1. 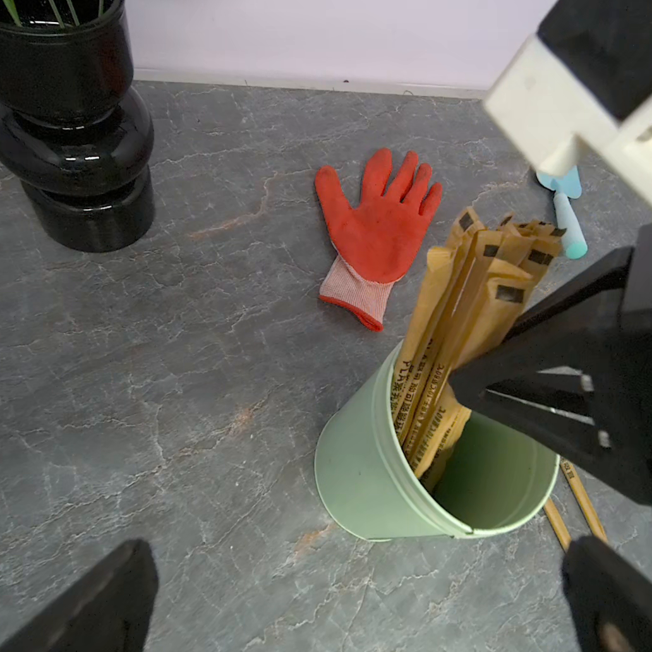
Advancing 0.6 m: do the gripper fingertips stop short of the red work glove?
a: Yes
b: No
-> b
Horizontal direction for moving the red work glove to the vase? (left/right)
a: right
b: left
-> b
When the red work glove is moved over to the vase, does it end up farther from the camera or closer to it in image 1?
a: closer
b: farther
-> a
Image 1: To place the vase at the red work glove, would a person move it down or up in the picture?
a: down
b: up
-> a
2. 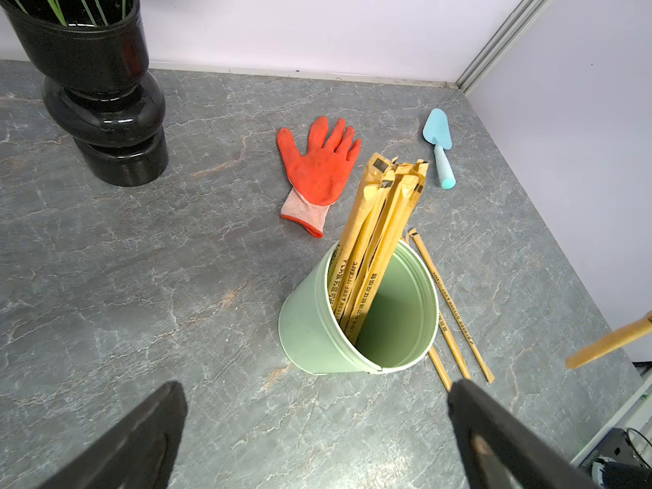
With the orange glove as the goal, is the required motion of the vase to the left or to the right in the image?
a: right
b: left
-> a
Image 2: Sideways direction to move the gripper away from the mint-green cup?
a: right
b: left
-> b
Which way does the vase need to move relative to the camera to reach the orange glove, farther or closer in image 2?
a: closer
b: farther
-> b
